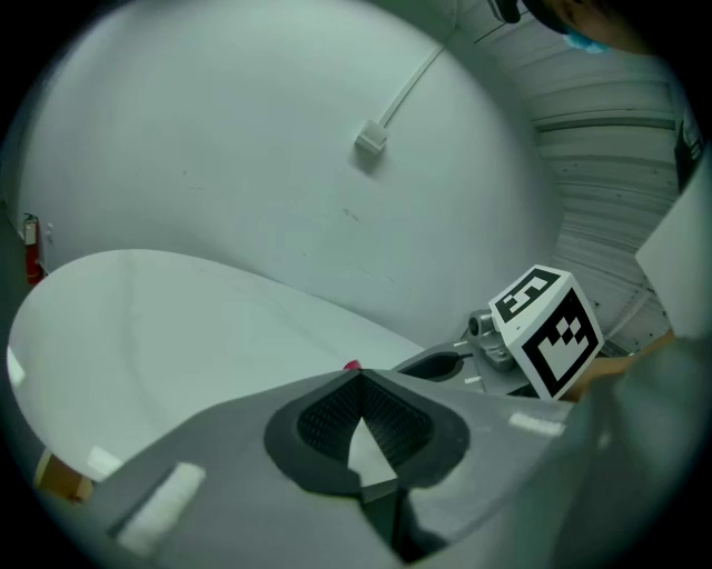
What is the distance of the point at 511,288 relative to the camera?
0.123 m

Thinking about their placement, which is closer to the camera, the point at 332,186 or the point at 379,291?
the point at 332,186

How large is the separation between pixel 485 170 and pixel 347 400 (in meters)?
1.047

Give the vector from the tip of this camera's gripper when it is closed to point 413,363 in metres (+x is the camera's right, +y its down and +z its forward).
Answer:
(0.052, 0.029, 0.055)

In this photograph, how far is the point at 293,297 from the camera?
50.2 centimetres

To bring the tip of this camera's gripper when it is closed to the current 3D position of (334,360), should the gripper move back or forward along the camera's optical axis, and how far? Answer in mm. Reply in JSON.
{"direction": "forward", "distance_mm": 221}

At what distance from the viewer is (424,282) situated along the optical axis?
0.725 meters

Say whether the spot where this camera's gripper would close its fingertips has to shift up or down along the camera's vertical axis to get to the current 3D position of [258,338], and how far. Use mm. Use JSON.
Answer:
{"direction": "down", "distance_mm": 41}

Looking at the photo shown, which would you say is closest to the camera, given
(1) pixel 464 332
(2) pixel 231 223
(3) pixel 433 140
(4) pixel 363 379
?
(4) pixel 363 379

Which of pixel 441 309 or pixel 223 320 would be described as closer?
pixel 223 320

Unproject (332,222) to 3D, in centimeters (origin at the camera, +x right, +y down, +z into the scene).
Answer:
(-8.4, -21.4, 53.3)

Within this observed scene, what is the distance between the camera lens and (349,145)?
45.2 centimetres

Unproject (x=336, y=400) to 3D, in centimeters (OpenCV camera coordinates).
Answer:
(-1.1, 5.9, 7.7)

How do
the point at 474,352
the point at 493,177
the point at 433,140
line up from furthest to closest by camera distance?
the point at 493,177
the point at 433,140
the point at 474,352

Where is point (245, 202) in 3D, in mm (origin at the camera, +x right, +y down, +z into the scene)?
(-350, -264, 435)

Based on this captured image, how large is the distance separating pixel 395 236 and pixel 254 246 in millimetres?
499

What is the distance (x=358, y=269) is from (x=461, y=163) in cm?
65.6

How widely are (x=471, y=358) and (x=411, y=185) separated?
0.624 metres

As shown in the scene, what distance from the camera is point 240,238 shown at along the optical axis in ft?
1.534

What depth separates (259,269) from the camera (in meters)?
0.520

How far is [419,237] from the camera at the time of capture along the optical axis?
640mm

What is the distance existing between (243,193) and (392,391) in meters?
0.614

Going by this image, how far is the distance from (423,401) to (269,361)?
0.258 metres

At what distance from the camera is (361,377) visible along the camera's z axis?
99 mm

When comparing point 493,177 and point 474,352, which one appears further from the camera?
point 493,177

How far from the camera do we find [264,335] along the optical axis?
29.2cm

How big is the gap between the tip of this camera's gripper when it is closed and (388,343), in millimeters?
454
